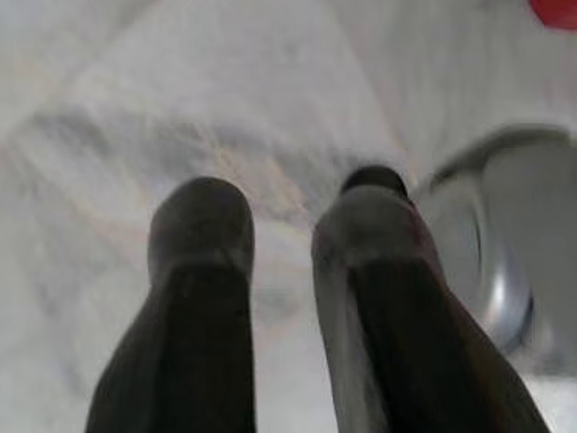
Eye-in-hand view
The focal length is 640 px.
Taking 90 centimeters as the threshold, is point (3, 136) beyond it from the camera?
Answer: no
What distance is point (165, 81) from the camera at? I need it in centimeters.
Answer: about 62.5 centimeters
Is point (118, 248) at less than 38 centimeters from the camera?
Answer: no
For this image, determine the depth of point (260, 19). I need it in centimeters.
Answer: about 62.6 centimeters
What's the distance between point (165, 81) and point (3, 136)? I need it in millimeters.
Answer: about 176 millimeters
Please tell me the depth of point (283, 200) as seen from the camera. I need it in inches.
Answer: about 24.9 inches
